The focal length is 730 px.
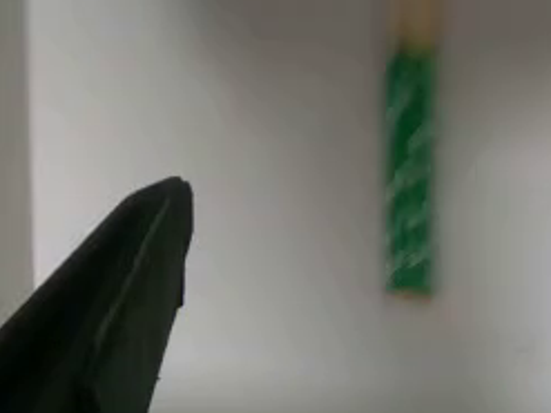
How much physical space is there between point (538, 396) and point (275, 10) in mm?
145

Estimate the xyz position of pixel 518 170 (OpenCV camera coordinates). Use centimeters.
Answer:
(7.3, -1.1, 21.1)

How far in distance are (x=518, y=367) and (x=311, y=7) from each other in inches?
5.04

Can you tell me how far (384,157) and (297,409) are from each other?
8.8cm

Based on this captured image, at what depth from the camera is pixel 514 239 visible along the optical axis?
21.5 cm

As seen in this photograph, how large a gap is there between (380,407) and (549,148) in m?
0.100

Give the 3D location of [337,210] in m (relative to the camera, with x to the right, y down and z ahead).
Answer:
(0.020, 0.001, 0.228)

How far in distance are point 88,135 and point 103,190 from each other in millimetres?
18

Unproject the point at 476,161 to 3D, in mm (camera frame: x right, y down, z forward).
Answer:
(61, -14, 214)

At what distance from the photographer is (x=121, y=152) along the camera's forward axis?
0.239 m

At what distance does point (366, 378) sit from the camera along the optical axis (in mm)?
235

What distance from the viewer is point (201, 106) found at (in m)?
0.232

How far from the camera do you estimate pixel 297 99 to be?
22.5cm

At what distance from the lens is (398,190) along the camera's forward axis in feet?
0.727

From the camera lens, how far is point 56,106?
23.9 centimetres

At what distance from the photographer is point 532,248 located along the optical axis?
21.4 centimetres

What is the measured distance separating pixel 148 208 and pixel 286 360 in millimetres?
137

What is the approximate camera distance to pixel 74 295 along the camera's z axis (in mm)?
97
